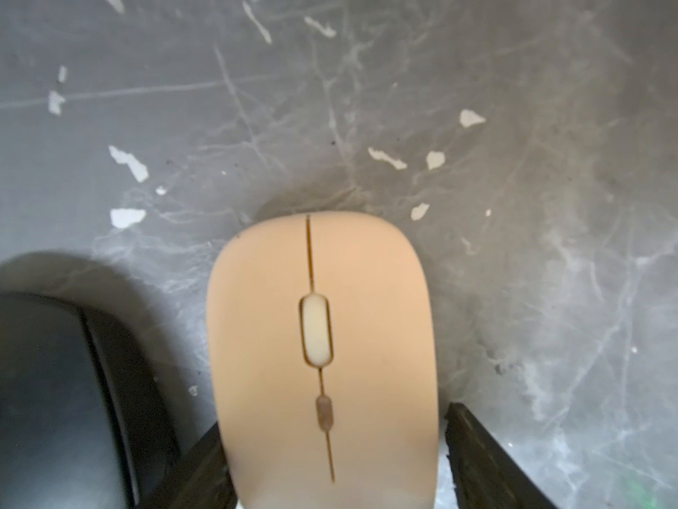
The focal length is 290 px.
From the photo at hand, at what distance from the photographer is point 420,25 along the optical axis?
0.228ft

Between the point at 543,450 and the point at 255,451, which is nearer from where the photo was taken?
the point at 255,451

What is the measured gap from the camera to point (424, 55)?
71mm

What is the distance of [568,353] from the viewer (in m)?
0.095

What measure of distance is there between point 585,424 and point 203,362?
0.440 ft

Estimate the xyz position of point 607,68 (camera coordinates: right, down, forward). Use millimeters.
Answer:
(69, -44, 73)

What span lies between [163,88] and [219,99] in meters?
0.014

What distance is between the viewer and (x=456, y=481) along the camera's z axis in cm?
8.6

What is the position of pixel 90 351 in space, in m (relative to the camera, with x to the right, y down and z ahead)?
(-0.060, 0.022, 0.069)

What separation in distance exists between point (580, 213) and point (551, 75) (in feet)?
0.120

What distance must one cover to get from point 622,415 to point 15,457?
180mm

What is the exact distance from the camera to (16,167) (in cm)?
7.5

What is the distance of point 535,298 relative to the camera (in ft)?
0.292

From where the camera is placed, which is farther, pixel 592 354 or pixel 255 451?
pixel 592 354

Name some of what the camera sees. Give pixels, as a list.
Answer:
- pink mouse (324,331)

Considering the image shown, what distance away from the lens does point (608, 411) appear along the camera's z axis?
0.331 feet

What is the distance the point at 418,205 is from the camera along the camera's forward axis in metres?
0.081
